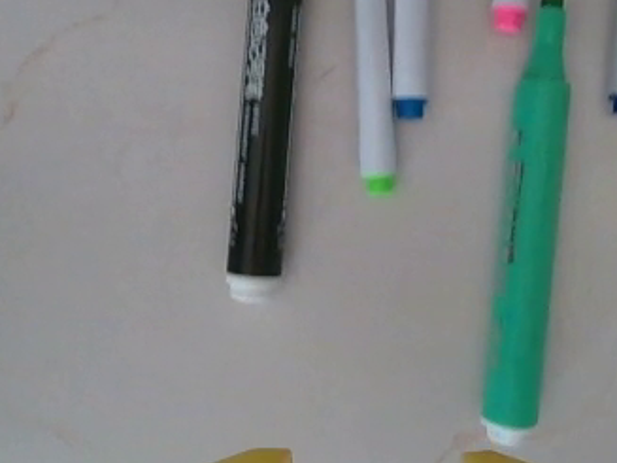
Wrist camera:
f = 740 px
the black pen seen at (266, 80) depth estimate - 20cm
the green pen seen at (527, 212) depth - 19cm
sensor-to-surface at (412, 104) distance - 20cm
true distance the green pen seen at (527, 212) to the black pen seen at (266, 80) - 8cm
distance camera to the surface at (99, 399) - 23cm
